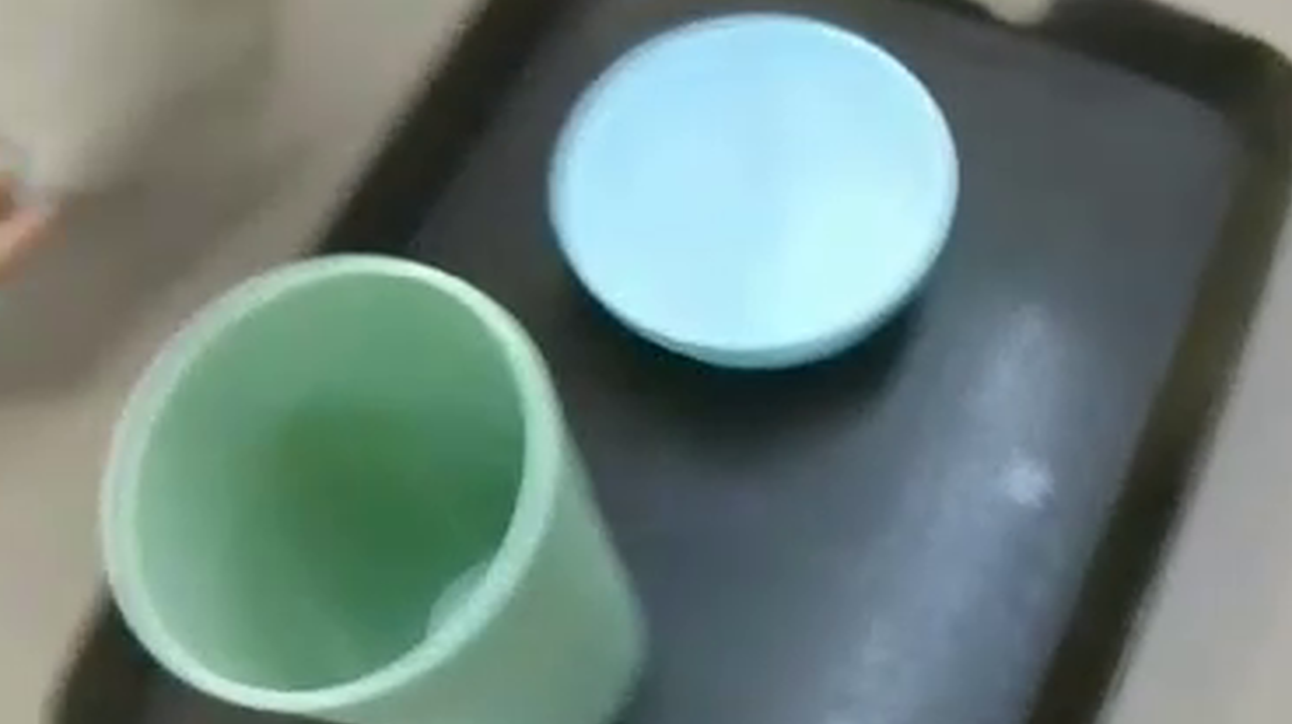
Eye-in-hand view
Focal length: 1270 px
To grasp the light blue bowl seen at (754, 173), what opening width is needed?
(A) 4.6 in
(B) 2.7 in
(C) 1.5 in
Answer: A
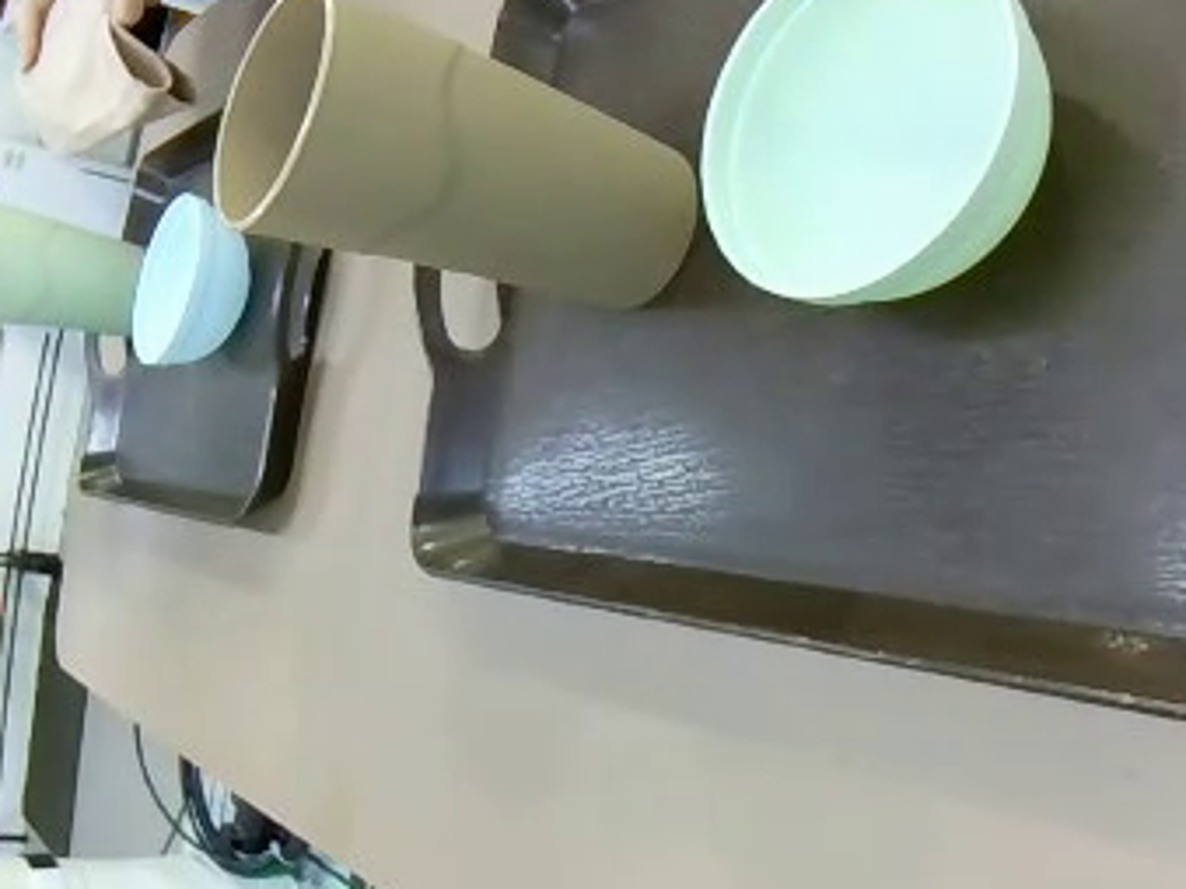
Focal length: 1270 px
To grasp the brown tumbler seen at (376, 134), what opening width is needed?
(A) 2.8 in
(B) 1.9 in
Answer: A
